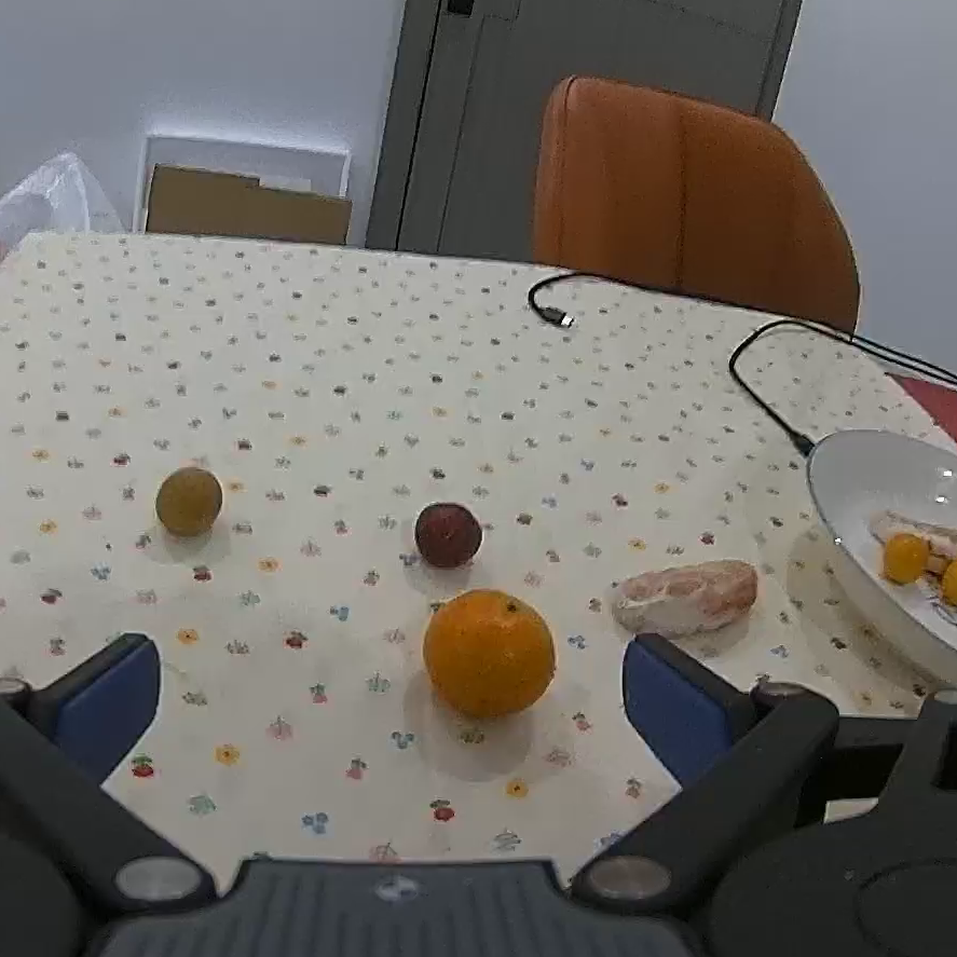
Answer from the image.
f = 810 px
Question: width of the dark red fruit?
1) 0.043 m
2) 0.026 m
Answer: 2

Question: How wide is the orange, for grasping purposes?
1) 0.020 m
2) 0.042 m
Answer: 2

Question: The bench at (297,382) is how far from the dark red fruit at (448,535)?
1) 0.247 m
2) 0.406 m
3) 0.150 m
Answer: 3

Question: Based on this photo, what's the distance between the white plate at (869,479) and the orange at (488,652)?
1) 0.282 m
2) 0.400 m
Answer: 1

